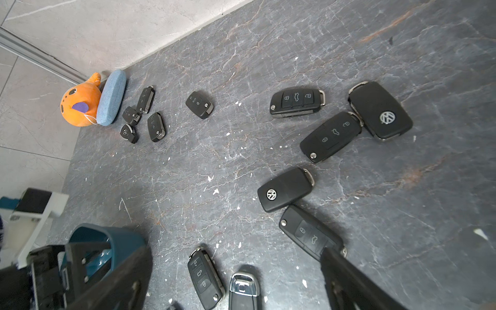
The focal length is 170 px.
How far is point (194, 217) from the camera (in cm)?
28.1
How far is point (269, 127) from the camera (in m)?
0.256
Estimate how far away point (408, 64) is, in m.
0.192
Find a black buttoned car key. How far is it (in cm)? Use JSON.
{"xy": [298, 101], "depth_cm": 22.3}
